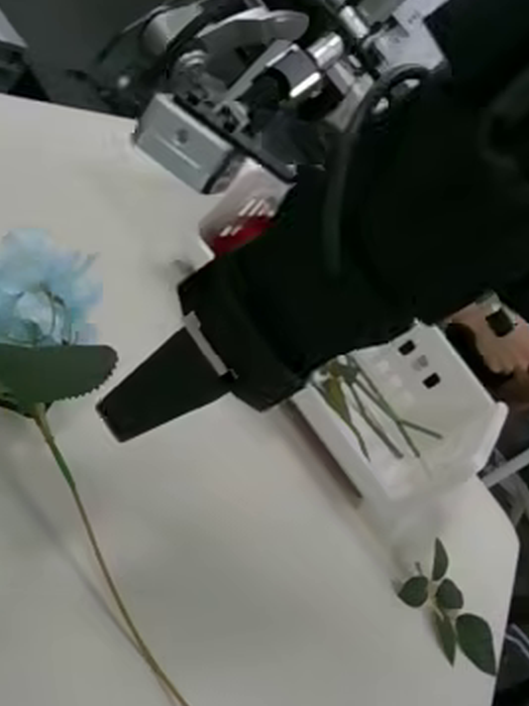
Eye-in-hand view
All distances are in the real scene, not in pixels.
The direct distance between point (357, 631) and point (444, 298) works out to 386mm.
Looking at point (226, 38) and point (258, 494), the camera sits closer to point (258, 494).
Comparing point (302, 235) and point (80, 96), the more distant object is point (80, 96).
